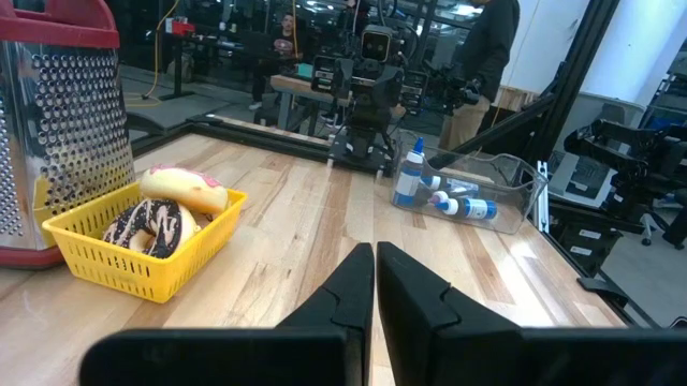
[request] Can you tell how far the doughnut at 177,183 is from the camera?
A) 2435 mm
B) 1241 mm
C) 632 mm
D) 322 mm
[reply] D
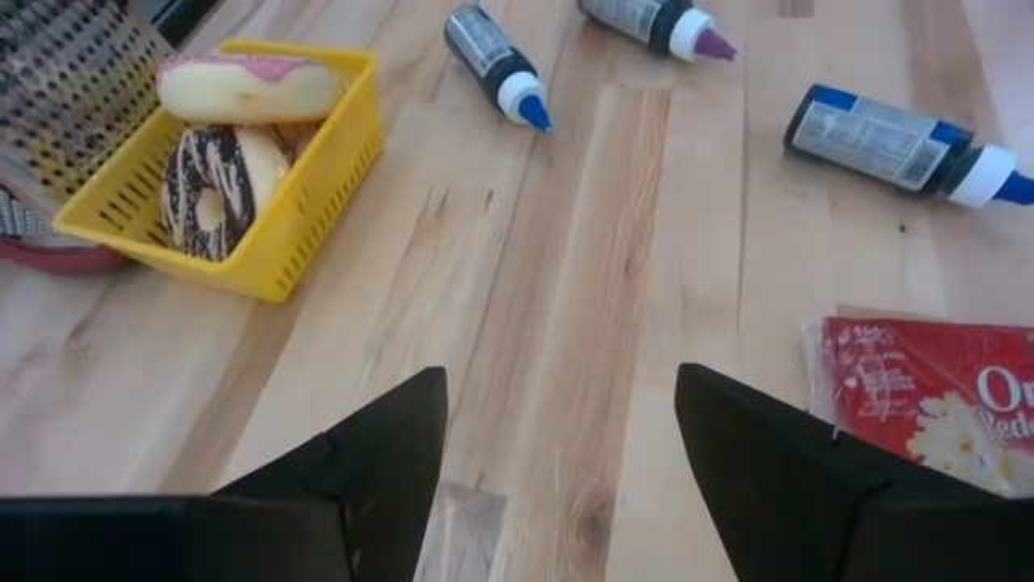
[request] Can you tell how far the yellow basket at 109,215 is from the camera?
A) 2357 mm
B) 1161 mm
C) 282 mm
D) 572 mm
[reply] C
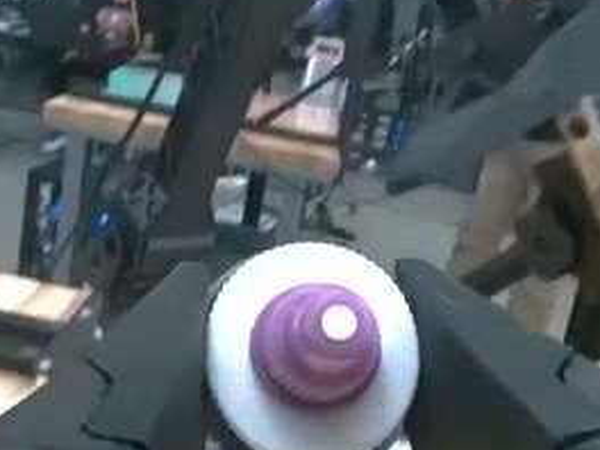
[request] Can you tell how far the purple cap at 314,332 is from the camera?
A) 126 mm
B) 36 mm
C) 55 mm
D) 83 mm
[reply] D
